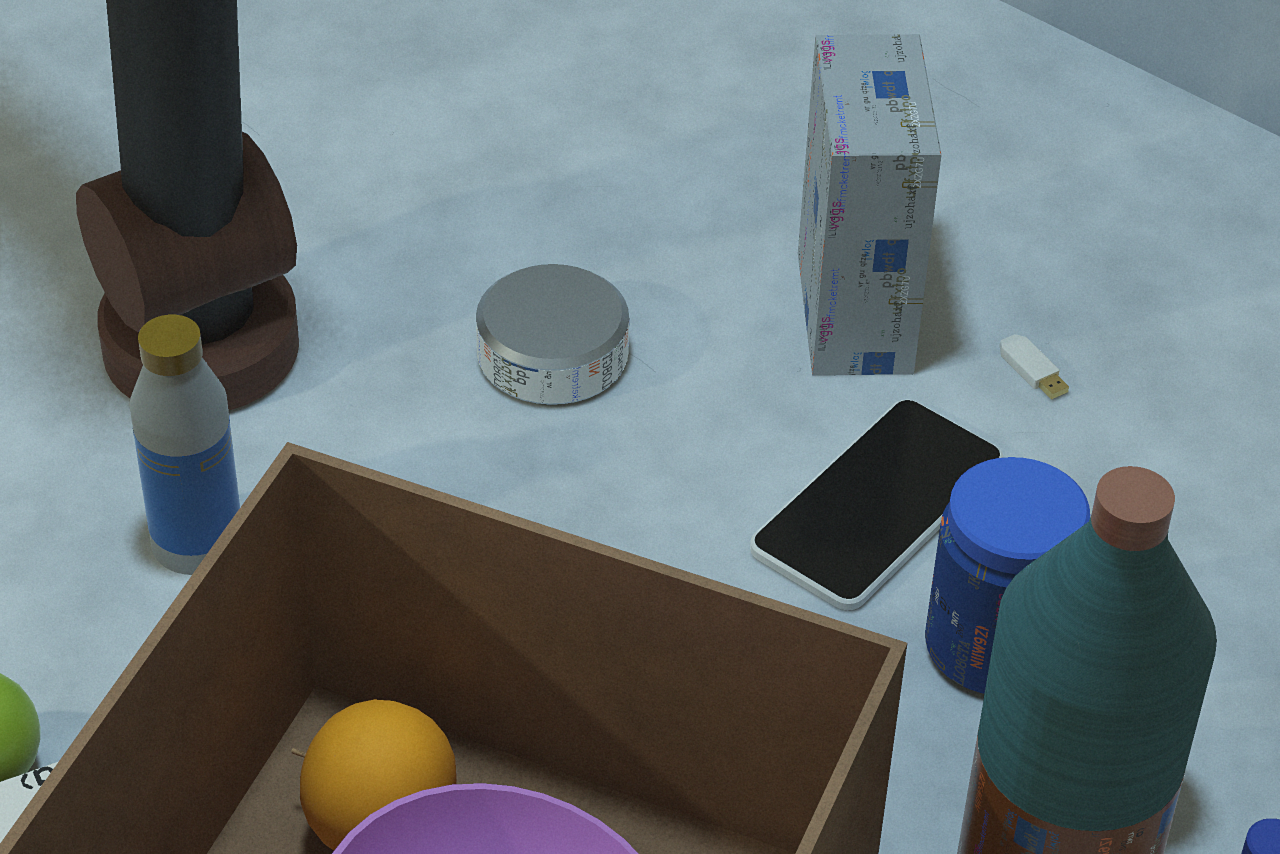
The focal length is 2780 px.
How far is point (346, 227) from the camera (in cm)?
163.5
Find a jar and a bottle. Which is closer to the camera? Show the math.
Jar: at (990, 552), depth ~ 132.3 cm
Bottle: at (1092, 687), depth ~ 108.9 cm
Comparison: 108.9 < 132.3
Closer to the camera: bottle
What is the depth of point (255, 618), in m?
1.285
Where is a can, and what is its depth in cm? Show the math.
Position in the image: (552, 334)
Edge pixels: (476, 334), (628, 334)
Span in the image = 628 - 476 = 152 px
Real span ~ 8.3 cm
Distance from the camera = focal length * real span / span in the image = 2780 * 8.3 / 152 = 151.8 cm
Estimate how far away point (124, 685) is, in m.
1.171
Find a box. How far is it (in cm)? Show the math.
Position in the image: (867, 203)
Edge pixels: (855, 374), (883, 34)
Span in the image = sqrt((883 - 855)**2 + (374 - 34)**2) = 341 px
Real span ~ 18.9 cm
Distance from the camera = focal length * real span / span in the image = 2780 * 18.9 / 341 = 154.1 cm
